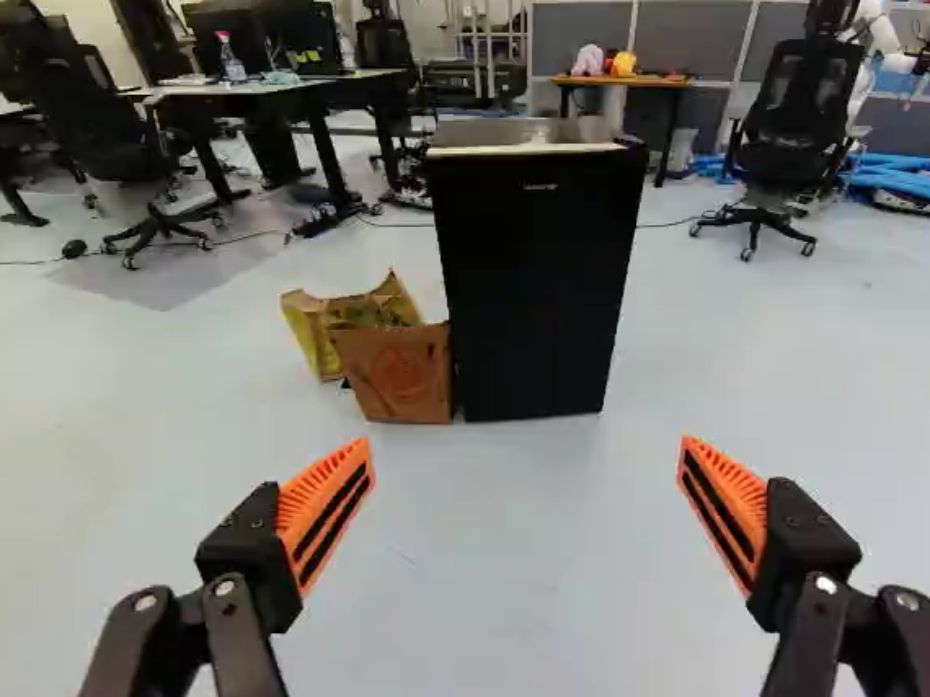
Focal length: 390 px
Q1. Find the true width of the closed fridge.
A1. 440 mm

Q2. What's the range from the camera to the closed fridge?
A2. 948 mm

